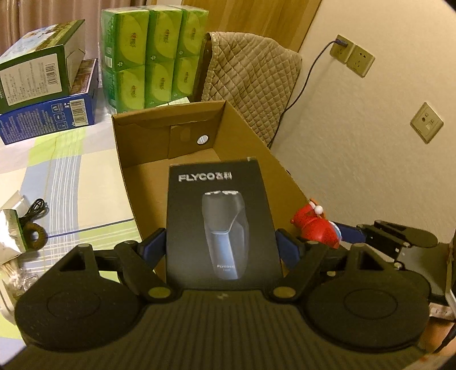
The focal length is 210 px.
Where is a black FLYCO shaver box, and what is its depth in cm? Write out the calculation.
Position in the image: (221, 238)
Edges: (167, 231), (272, 222)
Size in the image = sqrt((272 - 167)**2 + (231 - 222)**2) = 105 px
Actual size ~ 6.8 cm
Distance = focal length * actual size / size in the image = 210 * 6.8 / 105 = 13.6 cm
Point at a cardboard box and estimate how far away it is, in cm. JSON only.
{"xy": [73, 111], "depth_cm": 37.6}
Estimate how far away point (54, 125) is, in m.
0.374
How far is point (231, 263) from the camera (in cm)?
11.7
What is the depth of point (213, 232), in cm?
12.9
